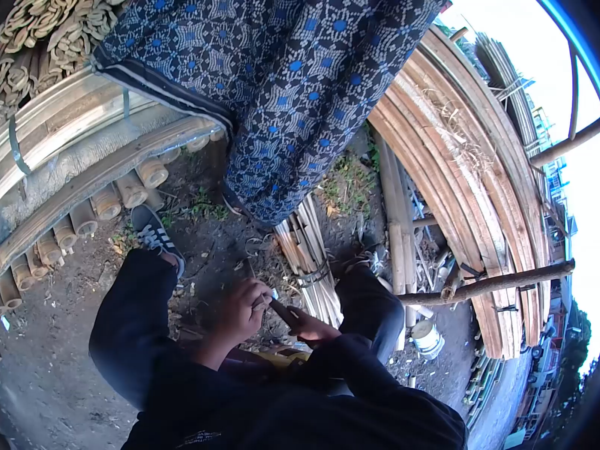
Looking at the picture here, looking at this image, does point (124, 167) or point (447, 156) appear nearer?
point (124, 167)

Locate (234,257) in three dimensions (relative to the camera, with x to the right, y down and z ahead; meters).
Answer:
(-0.238, 0.118, 0.820)

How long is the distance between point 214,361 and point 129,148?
39.0 centimetres

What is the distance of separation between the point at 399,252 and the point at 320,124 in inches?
40.45

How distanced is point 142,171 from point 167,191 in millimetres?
486

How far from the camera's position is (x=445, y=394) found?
4.950 ft

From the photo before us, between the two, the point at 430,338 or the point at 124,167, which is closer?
the point at 124,167

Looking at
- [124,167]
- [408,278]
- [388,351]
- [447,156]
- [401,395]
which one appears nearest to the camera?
[401,395]

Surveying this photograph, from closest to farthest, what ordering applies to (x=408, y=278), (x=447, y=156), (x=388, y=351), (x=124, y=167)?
(x=124, y=167), (x=388, y=351), (x=447, y=156), (x=408, y=278)

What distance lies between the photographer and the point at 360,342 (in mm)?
479

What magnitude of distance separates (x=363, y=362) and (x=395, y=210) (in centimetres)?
93.6

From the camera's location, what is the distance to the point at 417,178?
26.61 inches

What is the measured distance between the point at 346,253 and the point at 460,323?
1.783 m

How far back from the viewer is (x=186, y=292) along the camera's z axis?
28.50 inches

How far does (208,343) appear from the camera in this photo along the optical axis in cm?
33.1

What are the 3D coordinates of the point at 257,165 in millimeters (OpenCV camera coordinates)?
(-82, -118, 441)

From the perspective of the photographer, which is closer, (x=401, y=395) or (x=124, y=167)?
(x=401, y=395)

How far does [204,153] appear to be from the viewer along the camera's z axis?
66.0cm

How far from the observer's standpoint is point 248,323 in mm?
357

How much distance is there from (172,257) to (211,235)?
0.184 meters

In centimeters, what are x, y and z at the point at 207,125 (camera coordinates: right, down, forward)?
(-17.1, -19.0, 38.2)

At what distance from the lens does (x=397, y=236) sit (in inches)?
45.63

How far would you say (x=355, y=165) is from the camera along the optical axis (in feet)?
3.636
